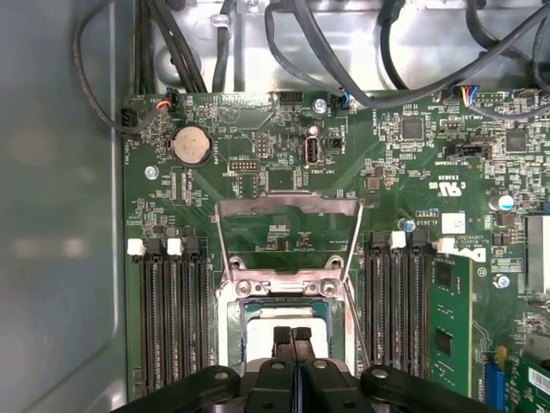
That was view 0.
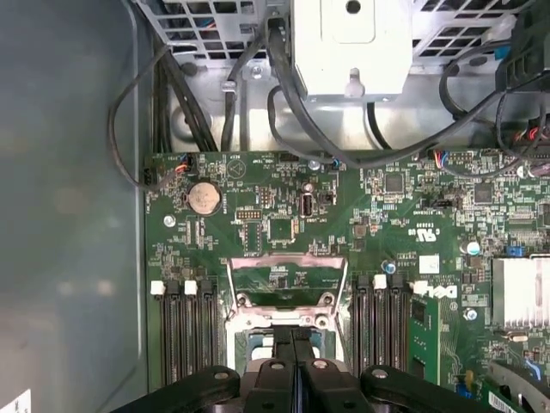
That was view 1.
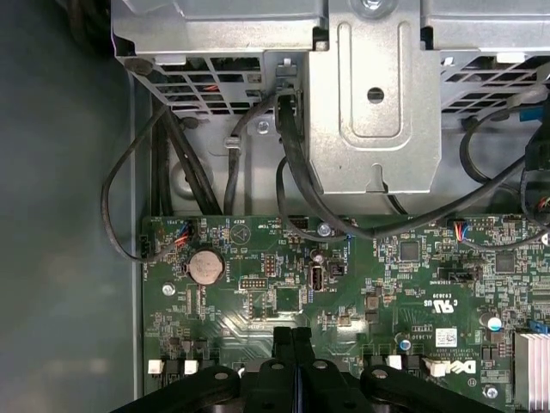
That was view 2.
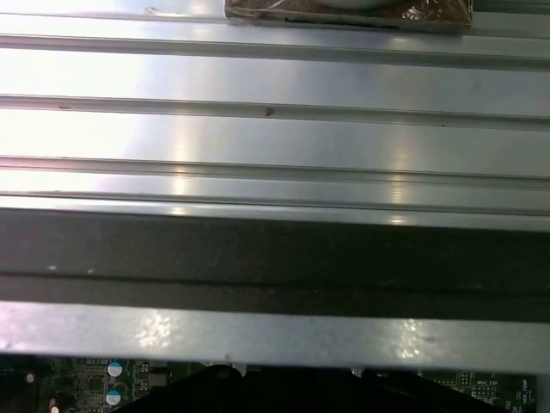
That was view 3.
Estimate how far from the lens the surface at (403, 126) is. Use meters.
0.222

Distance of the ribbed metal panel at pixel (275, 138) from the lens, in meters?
0.223

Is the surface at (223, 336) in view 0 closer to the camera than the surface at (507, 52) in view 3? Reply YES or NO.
YES.

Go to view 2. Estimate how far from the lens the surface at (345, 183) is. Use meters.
0.124

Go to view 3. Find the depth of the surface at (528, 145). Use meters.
0.221

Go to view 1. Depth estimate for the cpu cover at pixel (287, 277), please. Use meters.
0.221

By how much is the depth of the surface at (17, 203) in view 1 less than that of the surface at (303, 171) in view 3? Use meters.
0.114

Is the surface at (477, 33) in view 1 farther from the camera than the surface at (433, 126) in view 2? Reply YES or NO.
YES.

